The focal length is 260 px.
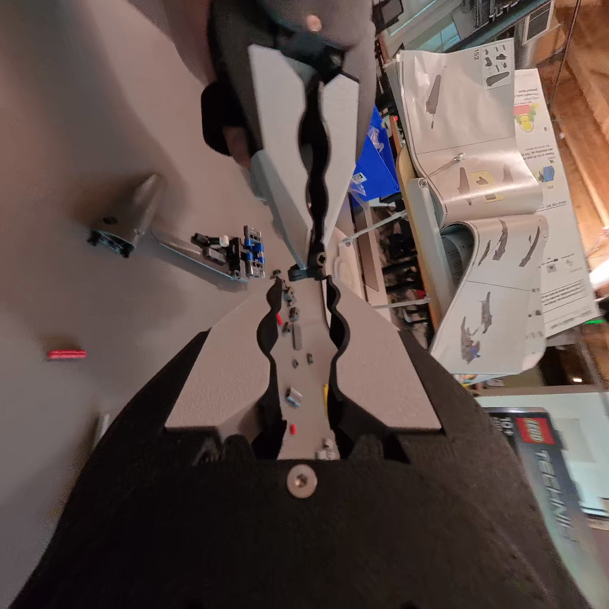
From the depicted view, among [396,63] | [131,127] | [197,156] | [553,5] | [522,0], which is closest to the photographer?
[131,127]

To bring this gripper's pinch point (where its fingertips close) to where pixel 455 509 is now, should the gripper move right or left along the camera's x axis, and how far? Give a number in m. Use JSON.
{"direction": "right", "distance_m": 0.027}

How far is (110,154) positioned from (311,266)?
0.180 meters

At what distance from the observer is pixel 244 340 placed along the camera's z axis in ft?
0.292

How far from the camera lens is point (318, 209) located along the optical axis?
14.8cm

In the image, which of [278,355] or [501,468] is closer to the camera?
[501,468]

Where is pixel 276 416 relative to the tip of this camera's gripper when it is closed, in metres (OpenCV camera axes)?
(-0.030, 0.130, 0.110)

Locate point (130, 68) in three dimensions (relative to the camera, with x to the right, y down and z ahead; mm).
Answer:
(-151, -205, 222)

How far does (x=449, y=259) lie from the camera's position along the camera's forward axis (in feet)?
1.195

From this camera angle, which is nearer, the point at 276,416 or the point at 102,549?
the point at 102,549

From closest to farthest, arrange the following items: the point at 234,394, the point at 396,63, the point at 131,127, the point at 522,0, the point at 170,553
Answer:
1. the point at 170,553
2. the point at 234,394
3. the point at 131,127
4. the point at 396,63
5. the point at 522,0

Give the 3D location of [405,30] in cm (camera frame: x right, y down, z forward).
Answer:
(197.1, -532.0, 496.9)

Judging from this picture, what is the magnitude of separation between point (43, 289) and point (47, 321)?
1.8 cm

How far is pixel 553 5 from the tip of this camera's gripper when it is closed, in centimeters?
649.4

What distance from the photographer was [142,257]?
7.67 inches

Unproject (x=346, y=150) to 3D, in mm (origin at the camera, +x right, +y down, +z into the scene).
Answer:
(24, -87, 144)

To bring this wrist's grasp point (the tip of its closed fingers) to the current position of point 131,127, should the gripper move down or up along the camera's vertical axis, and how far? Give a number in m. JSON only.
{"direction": "up", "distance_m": 0.131}

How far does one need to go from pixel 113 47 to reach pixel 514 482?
36.0cm

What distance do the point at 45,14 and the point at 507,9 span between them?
3.913 ft

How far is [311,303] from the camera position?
15.13 inches

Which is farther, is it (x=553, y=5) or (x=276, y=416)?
(x=553, y=5)

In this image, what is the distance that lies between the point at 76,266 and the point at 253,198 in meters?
0.212

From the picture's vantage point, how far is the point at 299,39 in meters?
0.122

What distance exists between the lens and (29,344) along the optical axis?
13.6cm

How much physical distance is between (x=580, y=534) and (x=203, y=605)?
2.035 feet

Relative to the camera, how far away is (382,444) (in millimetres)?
63

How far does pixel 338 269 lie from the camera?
18.52 inches
